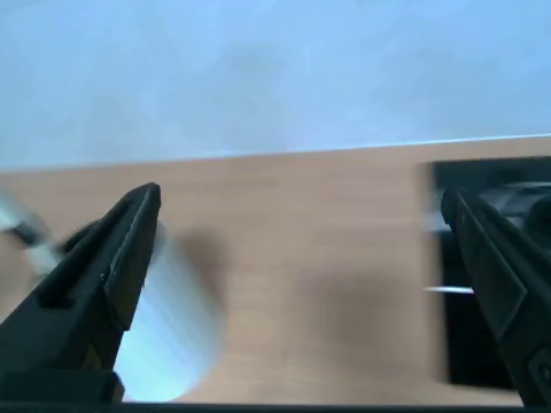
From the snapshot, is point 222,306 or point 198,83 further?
point 198,83

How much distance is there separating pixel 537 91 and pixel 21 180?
126.5 centimetres

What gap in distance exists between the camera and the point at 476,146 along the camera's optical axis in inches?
28.33

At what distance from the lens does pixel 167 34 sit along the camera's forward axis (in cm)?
71.9

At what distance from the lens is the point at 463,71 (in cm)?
64.5

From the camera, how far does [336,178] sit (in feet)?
2.444

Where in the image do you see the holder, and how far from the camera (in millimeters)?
[173, 333], 426 millimeters

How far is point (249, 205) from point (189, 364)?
0.347 meters

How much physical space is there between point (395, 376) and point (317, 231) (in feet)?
0.892

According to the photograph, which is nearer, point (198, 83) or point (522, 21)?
point (522, 21)

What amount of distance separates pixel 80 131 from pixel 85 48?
0.233 metres

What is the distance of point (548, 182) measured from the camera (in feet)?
1.970

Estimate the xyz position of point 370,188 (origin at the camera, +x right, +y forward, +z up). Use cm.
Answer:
(17.6, 69.9, 3.3)

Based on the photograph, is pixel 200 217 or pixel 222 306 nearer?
pixel 222 306

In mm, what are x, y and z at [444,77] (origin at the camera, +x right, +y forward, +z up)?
(299, 659, 227)

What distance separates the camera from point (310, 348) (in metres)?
0.478

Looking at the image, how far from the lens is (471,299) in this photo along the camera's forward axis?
0.478 meters

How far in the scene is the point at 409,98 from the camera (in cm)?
69.6
